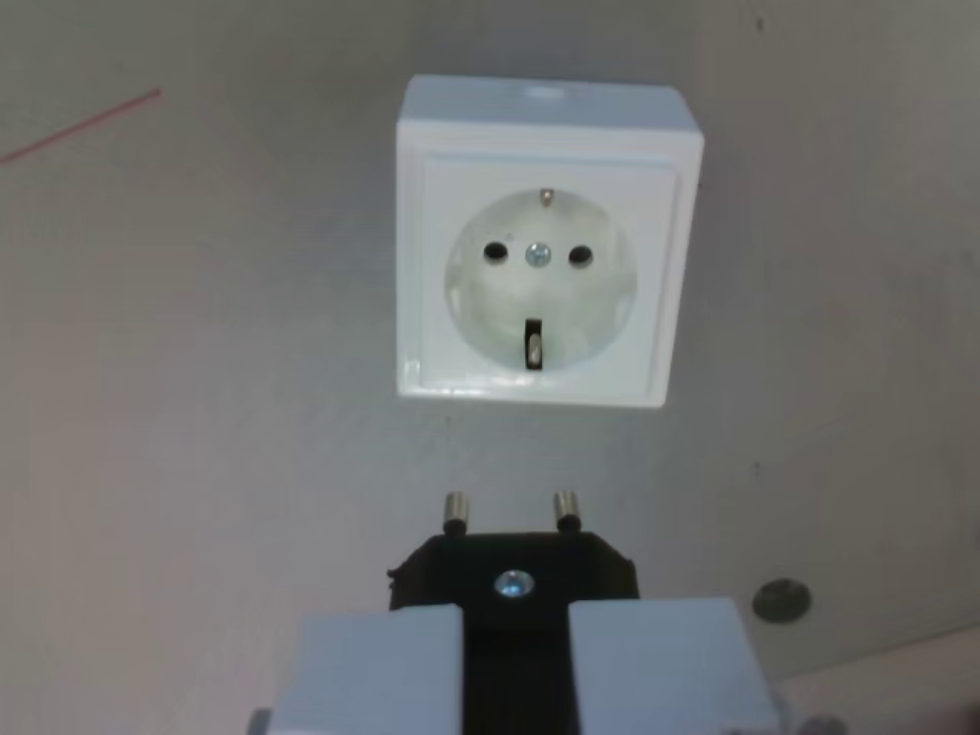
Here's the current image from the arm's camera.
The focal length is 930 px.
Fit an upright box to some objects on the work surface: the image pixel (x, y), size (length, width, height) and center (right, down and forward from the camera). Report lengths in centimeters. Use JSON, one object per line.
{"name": "white power socket", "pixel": [544, 227], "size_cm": [6.1, 5.7, 5.4], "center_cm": [1.0, -3.1, 21.1]}

